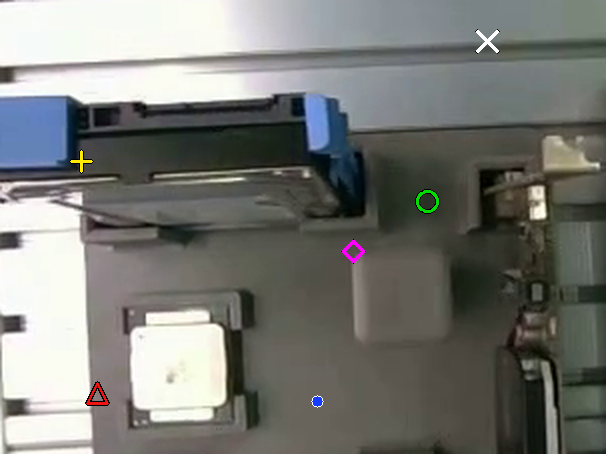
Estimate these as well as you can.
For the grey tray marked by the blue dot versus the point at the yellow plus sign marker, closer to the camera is the point at the yellow plus sign marker.
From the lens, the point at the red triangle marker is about 15.1 inches away.
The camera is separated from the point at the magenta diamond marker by 14.6 inches.
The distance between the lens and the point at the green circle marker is 14.5 inches.
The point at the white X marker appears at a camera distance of 14.9 inches.
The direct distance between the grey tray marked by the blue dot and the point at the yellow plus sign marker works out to 7.0 inches.
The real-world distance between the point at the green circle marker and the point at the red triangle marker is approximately 7.0 inches.
